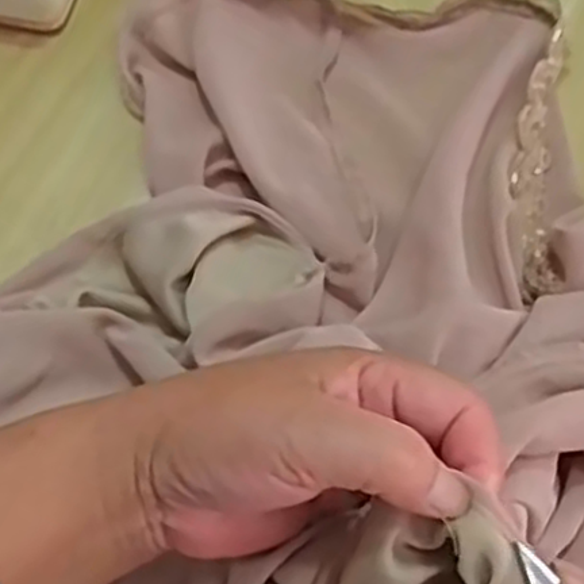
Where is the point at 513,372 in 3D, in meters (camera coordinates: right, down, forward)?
(0.085, 0.032, 0.358)

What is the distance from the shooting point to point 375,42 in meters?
0.49

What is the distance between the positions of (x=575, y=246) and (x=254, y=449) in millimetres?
216

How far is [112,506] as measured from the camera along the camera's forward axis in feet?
0.89

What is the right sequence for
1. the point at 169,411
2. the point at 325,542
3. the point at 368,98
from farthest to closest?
the point at 368,98, the point at 325,542, the point at 169,411

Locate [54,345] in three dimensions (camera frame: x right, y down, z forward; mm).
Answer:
(-105, 24, 393)

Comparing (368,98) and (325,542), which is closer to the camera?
(325,542)

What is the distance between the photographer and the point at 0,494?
0.27 metres

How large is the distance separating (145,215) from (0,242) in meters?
0.08

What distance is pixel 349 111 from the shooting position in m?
0.47

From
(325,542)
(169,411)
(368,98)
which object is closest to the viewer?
(169,411)

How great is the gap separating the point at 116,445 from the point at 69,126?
0.25 m

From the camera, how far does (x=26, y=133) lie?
469 millimetres

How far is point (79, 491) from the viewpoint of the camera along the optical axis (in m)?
0.27

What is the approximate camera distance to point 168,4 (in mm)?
482

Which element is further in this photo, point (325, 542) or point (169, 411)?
point (325, 542)

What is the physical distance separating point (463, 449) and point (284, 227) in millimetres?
170

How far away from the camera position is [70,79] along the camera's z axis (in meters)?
0.48

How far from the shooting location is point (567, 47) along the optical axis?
479 mm

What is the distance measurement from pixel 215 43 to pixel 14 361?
19.8cm

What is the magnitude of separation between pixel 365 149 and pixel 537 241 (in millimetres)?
94

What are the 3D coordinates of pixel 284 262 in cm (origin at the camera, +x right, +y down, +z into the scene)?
(-0.4, -1.2, 40.2)
